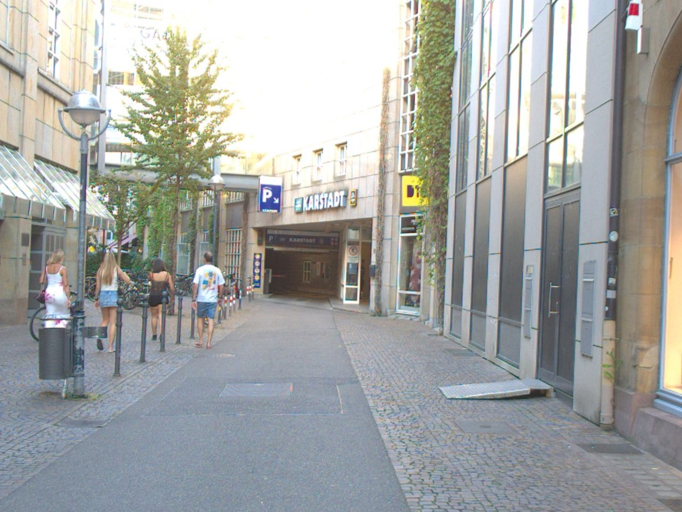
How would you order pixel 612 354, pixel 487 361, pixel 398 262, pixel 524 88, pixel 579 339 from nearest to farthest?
pixel 612 354, pixel 579 339, pixel 524 88, pixel 487 361, pixel 398 262

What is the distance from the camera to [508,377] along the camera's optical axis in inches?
539

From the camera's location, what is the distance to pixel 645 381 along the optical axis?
29.5 feet

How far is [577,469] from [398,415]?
2.82 metres

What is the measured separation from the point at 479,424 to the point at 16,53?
617 inches

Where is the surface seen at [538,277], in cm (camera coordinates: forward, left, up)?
(1294, -265, -27)

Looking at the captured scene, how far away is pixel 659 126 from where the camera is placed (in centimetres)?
903

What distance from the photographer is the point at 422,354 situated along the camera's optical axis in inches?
672

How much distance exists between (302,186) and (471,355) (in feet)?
79.3

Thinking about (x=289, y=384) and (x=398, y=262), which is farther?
(x=398, y=262)

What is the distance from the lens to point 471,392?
11791 millimetres

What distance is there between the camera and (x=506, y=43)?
53.0 feet

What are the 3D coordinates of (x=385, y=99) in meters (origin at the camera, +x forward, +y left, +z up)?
(32.73, -1.50, 5.10)

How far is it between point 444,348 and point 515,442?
32.1 feet

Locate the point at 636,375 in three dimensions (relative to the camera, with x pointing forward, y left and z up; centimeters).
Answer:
(921, -282, -109)

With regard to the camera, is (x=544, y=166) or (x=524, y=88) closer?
(x=544, y=166)

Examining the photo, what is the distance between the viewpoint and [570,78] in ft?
38.4

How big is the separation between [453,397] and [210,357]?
611 cm

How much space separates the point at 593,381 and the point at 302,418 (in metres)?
3.09

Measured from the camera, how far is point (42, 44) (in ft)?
77.0

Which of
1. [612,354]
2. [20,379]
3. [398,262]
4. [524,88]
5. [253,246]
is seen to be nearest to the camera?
[612,354]

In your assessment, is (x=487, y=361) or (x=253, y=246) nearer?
(x=487, y=361)

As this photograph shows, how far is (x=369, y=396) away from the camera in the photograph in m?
11.5
